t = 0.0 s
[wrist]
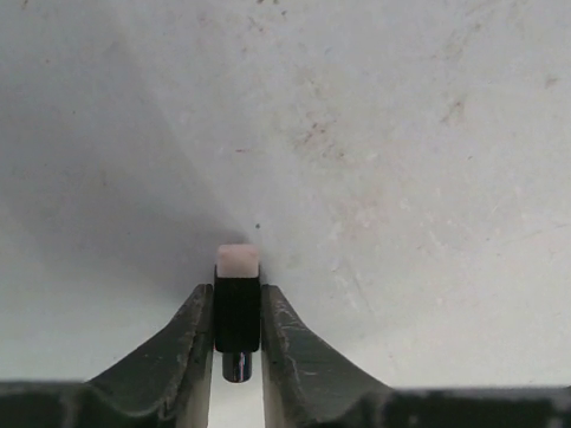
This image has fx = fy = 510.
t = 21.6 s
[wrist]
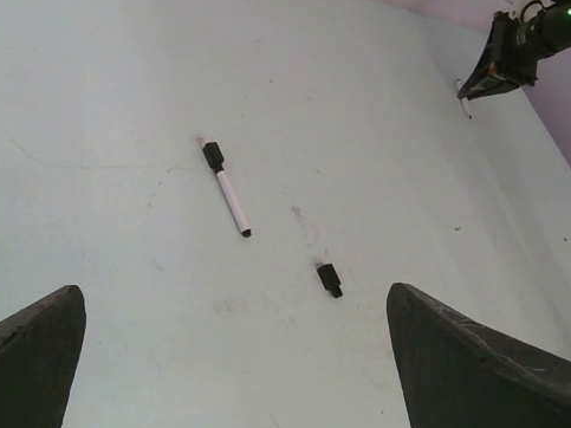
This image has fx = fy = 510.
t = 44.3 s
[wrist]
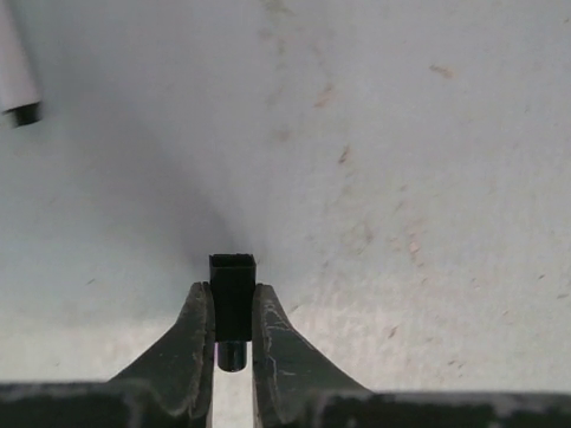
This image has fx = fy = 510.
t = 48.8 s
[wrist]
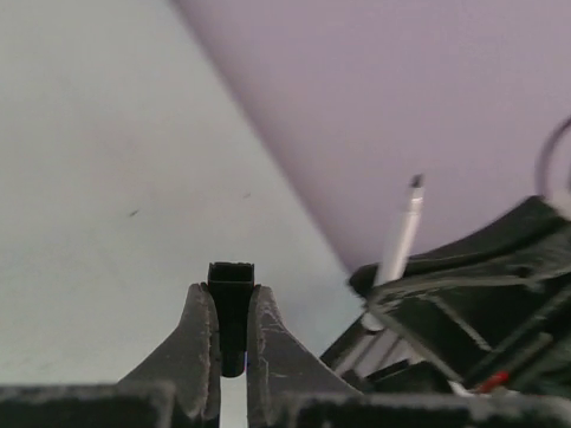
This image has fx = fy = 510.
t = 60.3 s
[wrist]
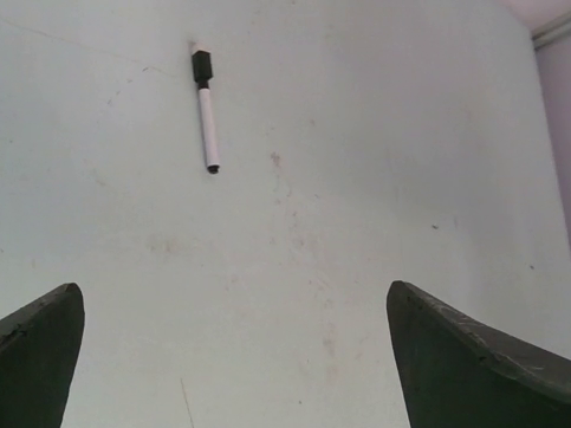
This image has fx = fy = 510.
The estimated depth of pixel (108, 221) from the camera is thirty-four centimetres.
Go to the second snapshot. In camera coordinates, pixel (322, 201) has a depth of fifty-six centimetres.
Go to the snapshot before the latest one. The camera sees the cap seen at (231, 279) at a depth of fourteen centimetres.
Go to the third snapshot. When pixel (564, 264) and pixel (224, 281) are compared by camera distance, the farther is pixel (564, 264).
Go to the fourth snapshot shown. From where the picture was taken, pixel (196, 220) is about sixty-one centimetres away.
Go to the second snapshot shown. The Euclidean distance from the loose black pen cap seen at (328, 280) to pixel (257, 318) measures nine centimetres.
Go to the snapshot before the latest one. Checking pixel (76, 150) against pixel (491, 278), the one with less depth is pixel (491, 278).
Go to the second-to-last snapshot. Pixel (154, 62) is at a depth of seventy-four centimetres.
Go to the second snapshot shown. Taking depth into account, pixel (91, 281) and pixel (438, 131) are fifty-five centimetres apart.
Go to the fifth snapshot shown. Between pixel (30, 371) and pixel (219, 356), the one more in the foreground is pixel (30, 371).
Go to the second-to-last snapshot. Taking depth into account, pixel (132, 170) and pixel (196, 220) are ten centimetres apart.
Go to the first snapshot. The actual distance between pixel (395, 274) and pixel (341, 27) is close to seven centimetres.
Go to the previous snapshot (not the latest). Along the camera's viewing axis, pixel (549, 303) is twenty-six centimetres out.
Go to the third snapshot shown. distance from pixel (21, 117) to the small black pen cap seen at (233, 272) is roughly seven centimetres
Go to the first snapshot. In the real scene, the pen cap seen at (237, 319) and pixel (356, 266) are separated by four centimetres, point to point.
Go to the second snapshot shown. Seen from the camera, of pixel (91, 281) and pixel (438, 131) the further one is pixel (438, 131).
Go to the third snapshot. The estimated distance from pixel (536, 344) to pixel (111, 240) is fifteen centimetres.
